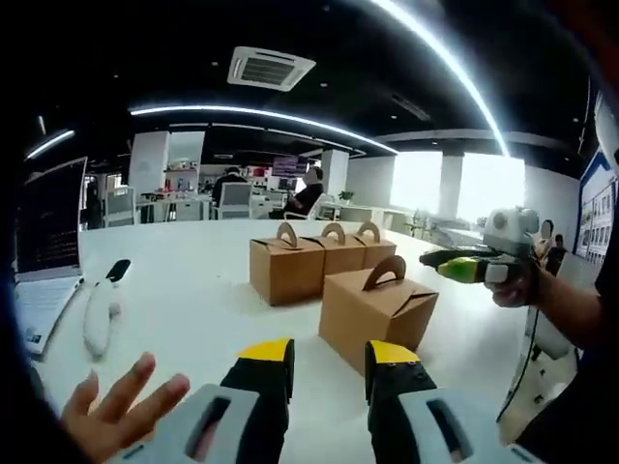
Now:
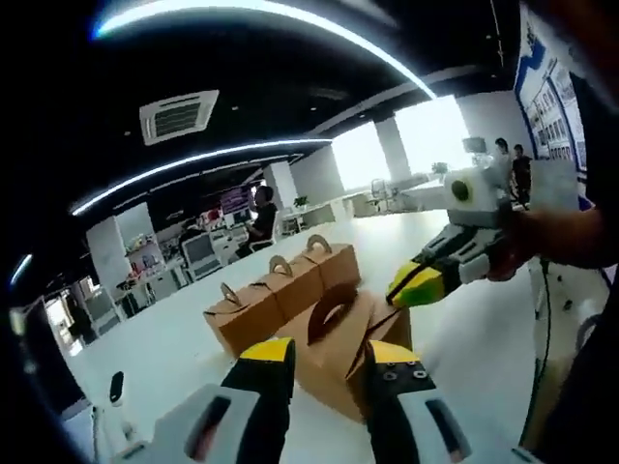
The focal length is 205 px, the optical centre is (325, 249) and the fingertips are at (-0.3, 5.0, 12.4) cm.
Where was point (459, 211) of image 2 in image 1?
[493, 236]
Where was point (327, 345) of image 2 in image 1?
[376, 297]
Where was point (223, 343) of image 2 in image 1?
[257, 274]
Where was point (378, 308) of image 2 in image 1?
[420, 288]
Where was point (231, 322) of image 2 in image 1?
[283, 255]
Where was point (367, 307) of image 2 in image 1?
[410, 286]
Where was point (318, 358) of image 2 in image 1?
[370, 300]
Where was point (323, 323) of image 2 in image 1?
[376, 282]
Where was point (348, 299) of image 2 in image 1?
[399, 275]
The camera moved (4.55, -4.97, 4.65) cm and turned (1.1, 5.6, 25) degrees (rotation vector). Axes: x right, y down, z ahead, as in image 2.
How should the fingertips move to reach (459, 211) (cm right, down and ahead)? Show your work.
Match in image 1: (493, 236)
Lens distortion: too large to triangulate
Depth ≈ 18.1 cm
Right of the camera ≈ 14.3 cm
Down from the camera ≈ -4.1 cm
Offset = (right, down, depth) - fingertips = (14.3, -4.1, 18.1) - (-0.3, 5.0, 12.4) = (14.6, -9.1, 5.7) cm
Between the fingers? no
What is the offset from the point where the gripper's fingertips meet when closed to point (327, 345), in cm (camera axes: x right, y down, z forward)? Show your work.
Match in image 1: (376, 297)
Lens distortion: too large to triangulate
Depth ≈ 14.5 cm
Right of the camera ≈ 0.1 cm
Down from the camera ≈ 7.4 cm
Offset = (right, down, depth) - fingertips = (0.1, 7.4, 14.5) - (-0.3, 5.0, 12.4) = (0.4, 2.4, 2.1) cm
Between the fingers? no
